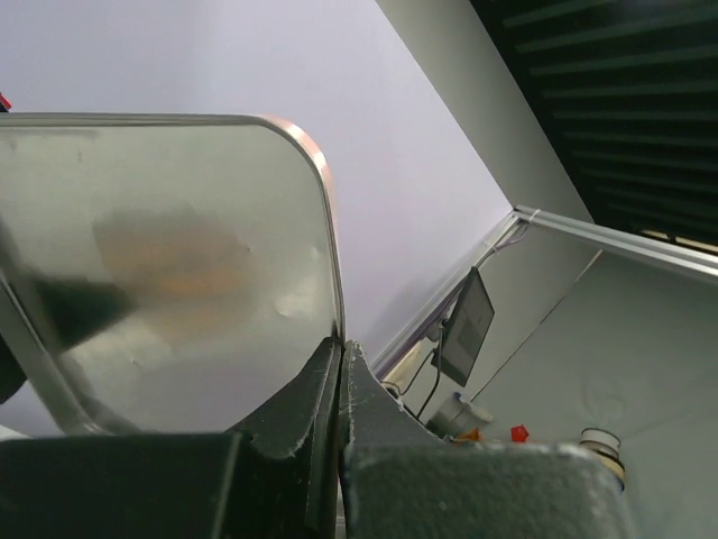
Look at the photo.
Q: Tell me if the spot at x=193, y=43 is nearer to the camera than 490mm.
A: No
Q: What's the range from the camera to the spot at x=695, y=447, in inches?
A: Maybe 89.0in.
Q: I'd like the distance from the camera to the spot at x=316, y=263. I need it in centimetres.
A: Depth: 14.3cm.
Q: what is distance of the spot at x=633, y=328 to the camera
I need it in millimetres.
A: I'd estimate 2813mm.
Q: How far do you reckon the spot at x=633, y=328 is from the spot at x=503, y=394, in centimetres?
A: Around 95.6cm, point to point.
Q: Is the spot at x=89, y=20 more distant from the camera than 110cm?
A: No
